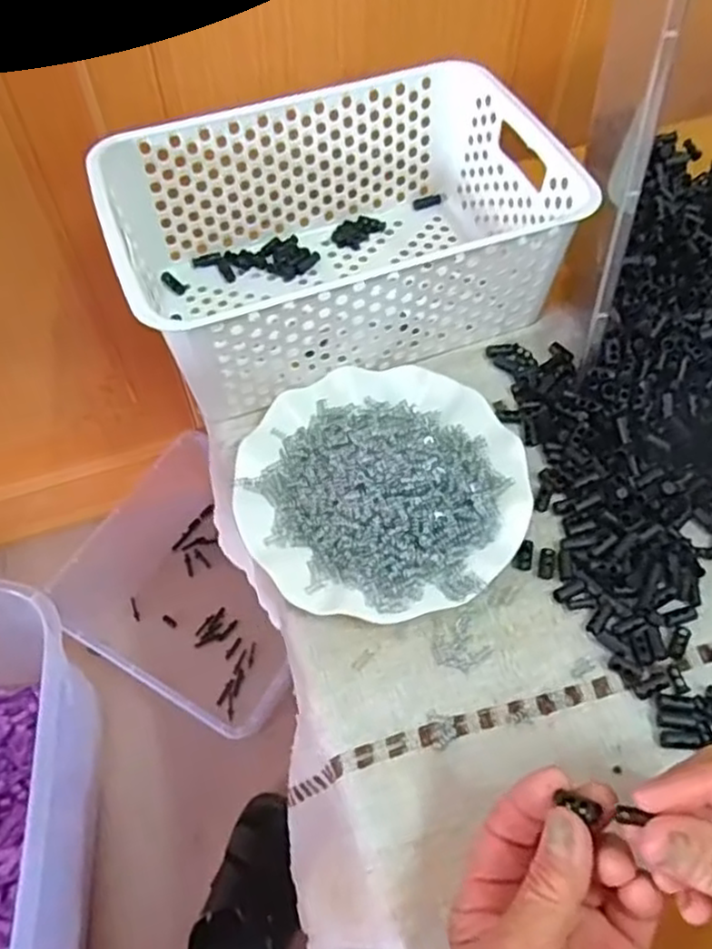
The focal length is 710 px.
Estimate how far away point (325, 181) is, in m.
0.470
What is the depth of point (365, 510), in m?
0.422
